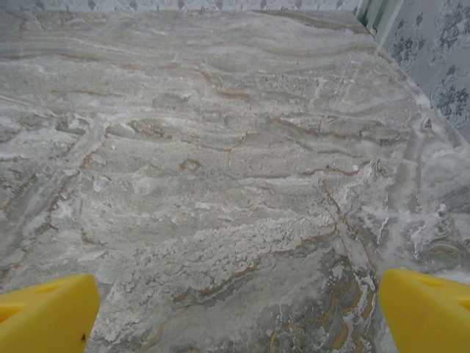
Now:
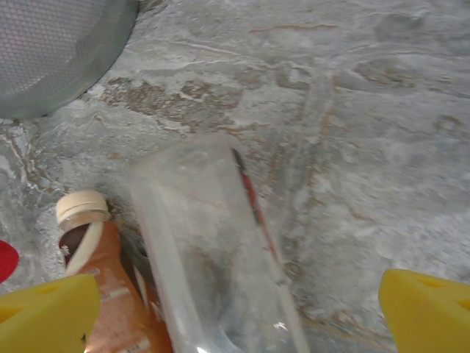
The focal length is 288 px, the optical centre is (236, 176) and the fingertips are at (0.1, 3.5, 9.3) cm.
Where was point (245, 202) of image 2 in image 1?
out of view
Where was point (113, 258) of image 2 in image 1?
out of view
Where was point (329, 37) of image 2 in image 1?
[115, 101]
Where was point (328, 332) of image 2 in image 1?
out of view
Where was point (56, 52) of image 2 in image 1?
out of view
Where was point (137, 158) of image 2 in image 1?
out of view
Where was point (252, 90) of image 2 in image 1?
[30, 131]
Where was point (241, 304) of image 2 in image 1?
out of view
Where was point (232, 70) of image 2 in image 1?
[18, 115]
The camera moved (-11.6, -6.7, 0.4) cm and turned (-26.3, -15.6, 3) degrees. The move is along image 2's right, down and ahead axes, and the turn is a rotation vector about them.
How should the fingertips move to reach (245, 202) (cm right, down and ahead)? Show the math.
Match in image 1: out of view, so can't triangulate
Depth by eye ≈ 19.9 cm
Right of the camera = (x − centre x) × depth ÷ focal length = (245 − 236) × 19.9 ÷ 288 = 0.6 cm
Down from the camera = (y − centre y) × depth ÷ focal length = (202 − 176) × 19.9 ÷ 288 = 1.8 cm
Offset = (right, down, depth) − fingertips = (0.6, 1.8, 19.9) − (0.1, 3.5, 9.3) = (0.5, -1.7, 10.6) cm
Between the fingers? no
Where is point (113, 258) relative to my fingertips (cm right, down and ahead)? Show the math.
Match in image 1: out of view, so can't triangulate
Depth by eye ≈ 17.7 cm
Right of the camera = (x − centre x) × depth ÷ focal length = (113 − 236) × 17.7 ÷ 288 = -7.6 cm
Down from the camera = (y − centre y) × depth ÷ focal length = (258 − 176) × 17.7 ÷ 288 = 5.0 cm
Offset = (right, down, depth) − fingertips = (-7.6, 5.0, 17.7) − (0.1, 3.5, 9.3) = (-7.7, 1.5, 8.4) cm
Between the fingers? no
